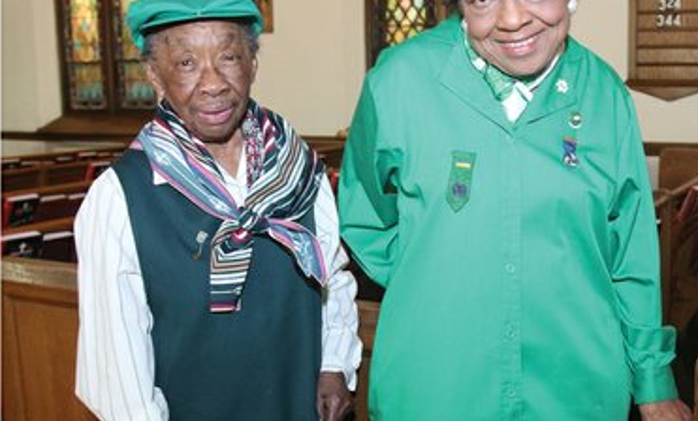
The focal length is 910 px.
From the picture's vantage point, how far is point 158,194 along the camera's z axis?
134 cm

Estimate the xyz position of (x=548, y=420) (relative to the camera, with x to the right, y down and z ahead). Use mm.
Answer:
(294, 309, 1320)

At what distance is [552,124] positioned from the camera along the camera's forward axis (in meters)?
1.32

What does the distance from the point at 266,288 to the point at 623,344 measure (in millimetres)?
559

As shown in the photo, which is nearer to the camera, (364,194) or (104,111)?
(364,194)

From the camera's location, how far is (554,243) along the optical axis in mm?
1301

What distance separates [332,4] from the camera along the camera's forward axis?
8324 mm

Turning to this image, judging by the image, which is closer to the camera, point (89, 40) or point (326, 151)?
point (326, 151)

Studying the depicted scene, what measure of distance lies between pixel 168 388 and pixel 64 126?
30.9 feet

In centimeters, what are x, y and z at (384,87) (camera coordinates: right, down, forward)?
(5, -18, 136)

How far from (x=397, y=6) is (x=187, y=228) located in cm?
709

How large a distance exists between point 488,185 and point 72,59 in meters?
9.78

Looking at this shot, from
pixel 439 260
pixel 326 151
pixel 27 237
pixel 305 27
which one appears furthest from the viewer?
pixel 305 27

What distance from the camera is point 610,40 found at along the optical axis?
281 inches

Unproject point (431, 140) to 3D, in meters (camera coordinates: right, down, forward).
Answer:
(0.12, -0.10, 1.33)

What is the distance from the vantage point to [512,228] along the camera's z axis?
4.26 ft

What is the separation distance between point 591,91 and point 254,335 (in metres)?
0.63

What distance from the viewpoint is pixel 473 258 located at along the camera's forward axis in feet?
4.28

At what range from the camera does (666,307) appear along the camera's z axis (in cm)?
372

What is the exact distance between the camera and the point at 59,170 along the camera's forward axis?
642cm

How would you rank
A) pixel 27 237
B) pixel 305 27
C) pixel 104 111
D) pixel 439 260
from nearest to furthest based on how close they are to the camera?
pixel 439 260 → pixel 27 237 → pixel 305 27 → pixel 104 111

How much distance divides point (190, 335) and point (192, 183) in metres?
0.23
